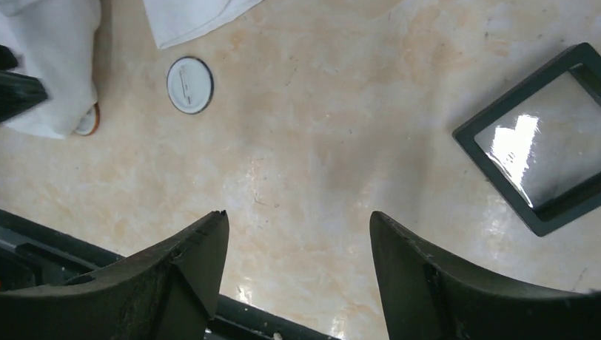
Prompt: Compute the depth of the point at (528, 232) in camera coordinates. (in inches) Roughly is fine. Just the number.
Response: 7

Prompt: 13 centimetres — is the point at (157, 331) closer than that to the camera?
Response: Yes

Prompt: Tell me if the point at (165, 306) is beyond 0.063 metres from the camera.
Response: Yes

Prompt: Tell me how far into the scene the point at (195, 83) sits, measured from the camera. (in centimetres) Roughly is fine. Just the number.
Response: 25

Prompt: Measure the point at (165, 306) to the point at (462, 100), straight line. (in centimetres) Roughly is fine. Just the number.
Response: 18

